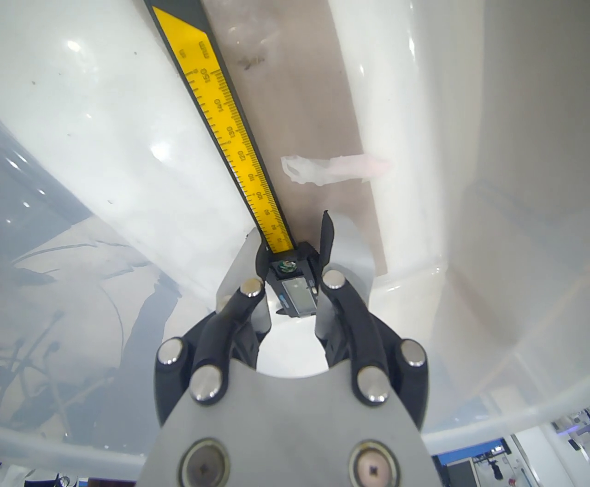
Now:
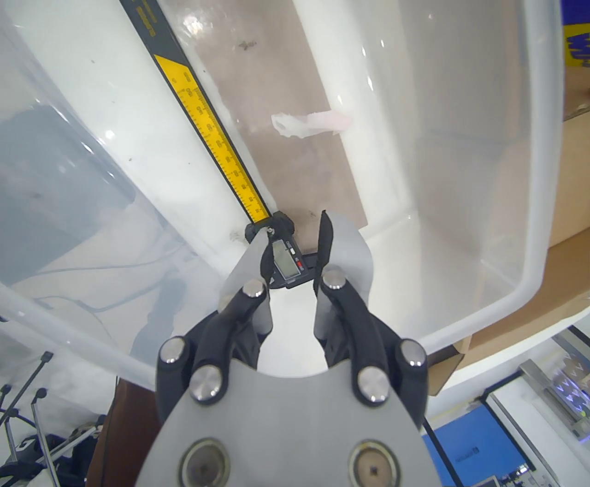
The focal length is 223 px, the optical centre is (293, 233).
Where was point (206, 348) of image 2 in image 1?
on the gripper
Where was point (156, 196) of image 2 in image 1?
[140, 239]
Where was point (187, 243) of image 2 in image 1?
[178, 283]
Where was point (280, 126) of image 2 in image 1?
[292, 170]
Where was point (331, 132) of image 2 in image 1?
[359, 180]
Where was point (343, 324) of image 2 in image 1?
on the gripper
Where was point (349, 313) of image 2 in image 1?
on the gripper
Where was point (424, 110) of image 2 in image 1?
[493, 175]
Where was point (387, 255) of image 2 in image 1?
[404, 302]
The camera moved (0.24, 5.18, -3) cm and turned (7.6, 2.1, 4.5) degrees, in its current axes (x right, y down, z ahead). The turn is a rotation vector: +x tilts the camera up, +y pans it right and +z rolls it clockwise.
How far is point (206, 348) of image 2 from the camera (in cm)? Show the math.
Match in image 1: it moves with the camera, so can't triangulate
Depth by eye ≈ 6.5 cm
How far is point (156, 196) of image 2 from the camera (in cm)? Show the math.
Match in image 1: (140, 239)
Lens distortion: small
Without the rotation = (140, 239) rotated by (-7.6, -2.1, -4.5) degrees = (127, 282)
Disparity in y = 282 - 196 = 86 px
Pixels from centre = 282 - 233 = 49 px
Depth = (focal length * move down - pixels from centre * move ahead) / disparity = (223 * 5.18 - 49 * (-3)) / 86 = (1155.14 - (-147)) / 86 = 1302.14 / 86 = 15.1 cm
